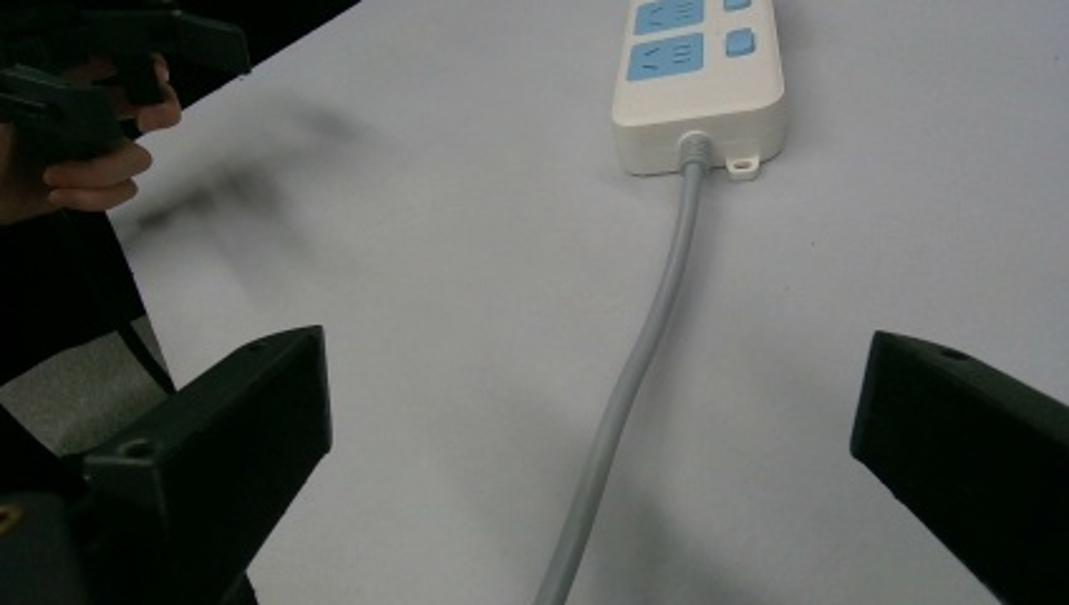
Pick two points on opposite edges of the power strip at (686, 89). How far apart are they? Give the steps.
True span ≈ 7.0 cm
Edge pixels: (616, 89), (782, 89)
Apparent span = 782 − 616 = 166 px
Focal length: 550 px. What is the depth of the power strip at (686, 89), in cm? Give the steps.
Depth = focal length × true span / apparent span = 550 × 7.0 / 166 = 23.2 cm
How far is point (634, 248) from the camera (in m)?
0.23
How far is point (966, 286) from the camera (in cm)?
17.1
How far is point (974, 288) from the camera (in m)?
0.17
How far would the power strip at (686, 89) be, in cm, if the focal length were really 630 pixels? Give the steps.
Depth = focal length × true span / apparent span = 630 × 7.0 / 166 = 26.6 cm
